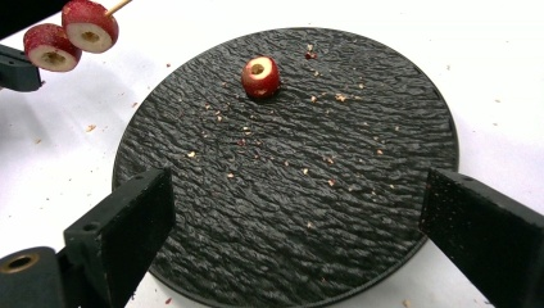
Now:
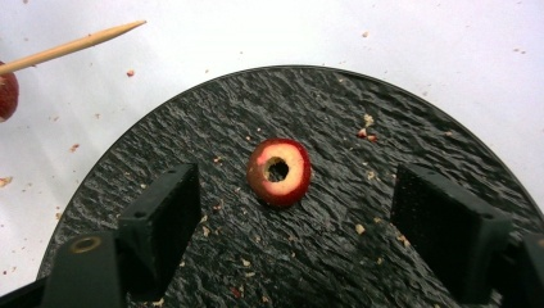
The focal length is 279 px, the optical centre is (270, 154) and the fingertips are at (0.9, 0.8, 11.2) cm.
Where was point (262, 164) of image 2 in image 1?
[248, 68]
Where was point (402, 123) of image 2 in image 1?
[329, 45]
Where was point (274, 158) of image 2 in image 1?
[256, 65]
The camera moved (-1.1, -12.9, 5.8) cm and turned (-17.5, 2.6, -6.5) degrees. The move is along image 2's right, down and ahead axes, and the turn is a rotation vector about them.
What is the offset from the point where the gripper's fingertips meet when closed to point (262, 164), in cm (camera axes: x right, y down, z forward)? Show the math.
In image 1: (248, 68)
Lens distortion: small
With the camera's turn undone = (248, 68) rotated by (17.5, -2.6, 6.5) degrees = (247, -42)
Shift in y = -42 - 164 = -206 px
Pixels from centre = -42 - 154 = -196 px
Depth = (focal length * move down - pixels from centre * move ahead) / shift = (279 * (-12.9) - (-196) * 5.8) / (-206) = (-3599.1 - (-1136.8)) / (-206) = -2462.3 / (-206) = 12.0 cm
Right of the camera = (x - centre x) * depth / focal length = (262 - 270) * 12.0 / 279 = -0.3 cm
Down from the camera = (y - centre y) * depth / focal length = (164 - 154) * 12.0 / 279 = 0.4 cm
Offset = (right, down, depth) - fingertips = (-0.3, 0.4, 12.0) - (0.9, 0.8, 11.2) = (-1.2, -0.4, 0.8) cm
Would the fingertips close on that exact spot? maybe
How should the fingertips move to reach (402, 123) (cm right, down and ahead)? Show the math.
In image 1: (329, 45)
Lens distortion: small
With the camera's turn undone = (329, 45) rotated by (17.5, -2.6, 6.5) degrees = (345, -60)
Shift in y = -60 - 123 = -183 px
Pixels from centre = -60 - 154 = -214 px
Depth = (focal length * move down - pixels from centre * move ahead) / shift = (279 * (-12.9) - (-214) * 5.8) / (-183) = (-3599.1 - (-1241.2)) / (-183) = -2357.9 / (-183) = 12.9 cm
Right of the camera = (x - centre x) * depth / focal length = (402 - 270) * 12.9 / 279 = 6.1 cm
Down from the camera = (y - centre y) * depth / focal length = (123 - 154) * 12.9 / 279 = -1.4 cm
Offset = (right, down, depth) - fingertips = (6.1, -1.4, 12.9) - (0.9, 0.8, 11.2) = (5.2, -2.2, 1.7) cm
Would the fingertips close on that exact spot? no
